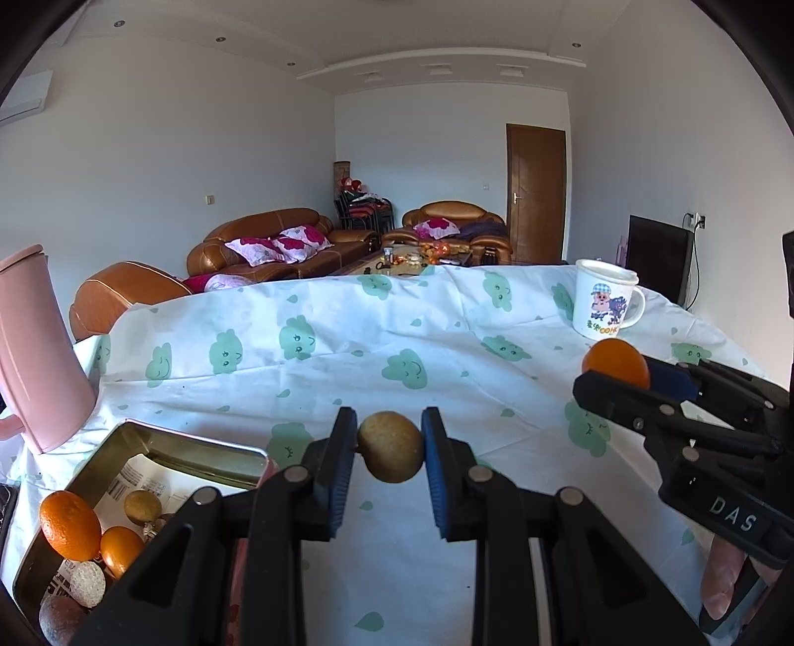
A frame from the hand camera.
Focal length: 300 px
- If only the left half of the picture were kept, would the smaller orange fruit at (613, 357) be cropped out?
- yes
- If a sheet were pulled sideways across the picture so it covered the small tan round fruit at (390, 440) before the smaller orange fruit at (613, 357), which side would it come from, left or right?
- left
